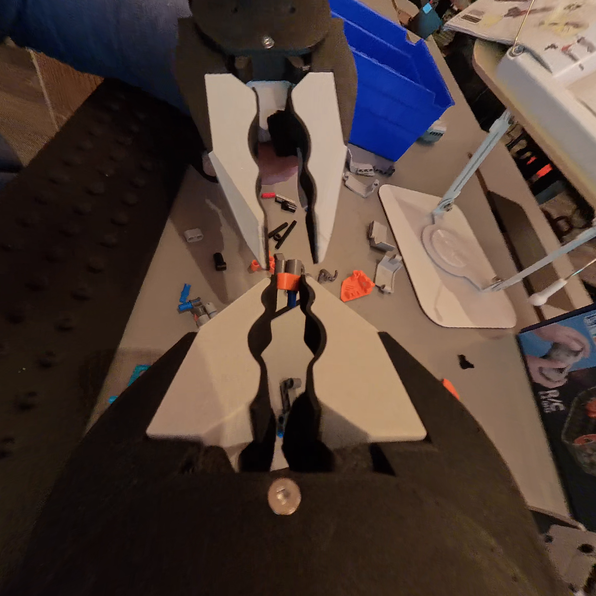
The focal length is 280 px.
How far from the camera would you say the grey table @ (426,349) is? Around 29.8 centimeters.
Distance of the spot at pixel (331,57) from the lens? About 15.6 centimeters from the camera.
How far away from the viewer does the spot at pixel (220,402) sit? I'd say 6.9 centimeters.
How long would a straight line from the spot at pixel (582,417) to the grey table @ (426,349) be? Roughly 16.0 centimeters.
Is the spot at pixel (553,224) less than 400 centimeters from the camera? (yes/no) Yes
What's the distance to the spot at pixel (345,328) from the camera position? 9.6 centimeters, roughly.
